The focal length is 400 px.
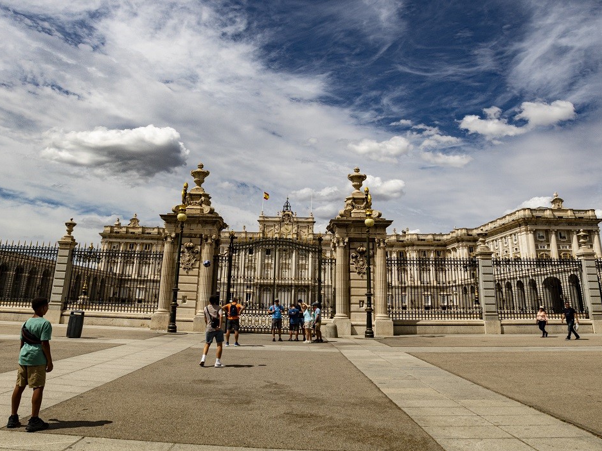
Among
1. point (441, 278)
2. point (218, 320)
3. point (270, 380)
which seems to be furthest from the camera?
point (441, 278)

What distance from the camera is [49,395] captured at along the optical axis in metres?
6.54

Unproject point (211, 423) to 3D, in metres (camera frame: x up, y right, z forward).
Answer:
(-2.69, -1.21, 5.35)

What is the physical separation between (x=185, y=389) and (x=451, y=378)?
589 centimetres

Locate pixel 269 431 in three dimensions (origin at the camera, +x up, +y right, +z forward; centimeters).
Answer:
(-268, -41, 514)

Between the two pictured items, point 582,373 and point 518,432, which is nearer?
point 518,432

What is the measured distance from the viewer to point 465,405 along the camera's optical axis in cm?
670

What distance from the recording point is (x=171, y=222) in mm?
20691

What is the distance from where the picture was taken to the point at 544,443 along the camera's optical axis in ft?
15.9

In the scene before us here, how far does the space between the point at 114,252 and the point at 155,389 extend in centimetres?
1648

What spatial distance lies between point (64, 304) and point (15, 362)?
528 inches

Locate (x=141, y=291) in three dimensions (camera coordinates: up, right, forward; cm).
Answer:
(-767, -1851, 4561)

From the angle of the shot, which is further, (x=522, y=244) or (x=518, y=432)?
(x=522, y=244)

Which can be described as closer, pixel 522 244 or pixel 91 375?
pixel 91 375

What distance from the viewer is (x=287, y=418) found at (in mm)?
5739

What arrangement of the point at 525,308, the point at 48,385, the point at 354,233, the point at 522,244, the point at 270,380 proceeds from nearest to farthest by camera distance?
the point at 48,385
the point at 270,380
the point at 354,233
the point at 525,308
the point at 522,244

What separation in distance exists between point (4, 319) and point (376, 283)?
20.2 m

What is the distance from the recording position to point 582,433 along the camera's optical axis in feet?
17.1

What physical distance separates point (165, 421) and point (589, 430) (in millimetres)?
5696

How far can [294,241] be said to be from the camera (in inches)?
859

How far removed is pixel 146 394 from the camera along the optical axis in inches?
272

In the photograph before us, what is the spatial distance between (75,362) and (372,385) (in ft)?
23.7

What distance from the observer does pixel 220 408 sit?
6188 millimetres
